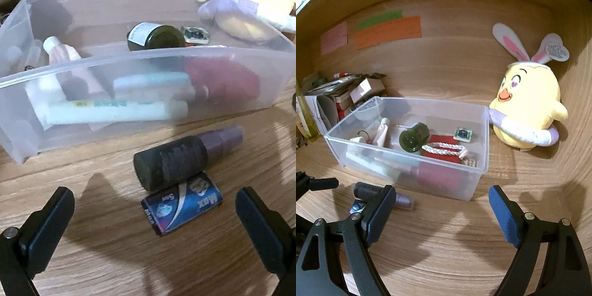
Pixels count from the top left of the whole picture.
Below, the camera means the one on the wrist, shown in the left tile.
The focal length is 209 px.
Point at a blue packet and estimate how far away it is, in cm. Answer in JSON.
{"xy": [183, 208], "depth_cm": 12.4}
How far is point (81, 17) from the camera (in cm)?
20.6
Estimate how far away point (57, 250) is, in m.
0.104
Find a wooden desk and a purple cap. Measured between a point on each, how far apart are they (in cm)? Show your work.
Wooden desk: pixel (121, 286), depth ≈ 9.6 cm
Purple cap: pixel (222, 141), depth ≈ 14.4 cm
Offset across the image ≈ 10.7 cm
Depth offset = 14.4 − 9.6 = 4.8 cm
Distance = √(offset across the image² + depth offset²) = √(10.7² + 4.8²) = 11.7 cm
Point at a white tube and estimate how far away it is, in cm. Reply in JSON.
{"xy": [114, 112], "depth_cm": 13.6}
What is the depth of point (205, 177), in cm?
14.0
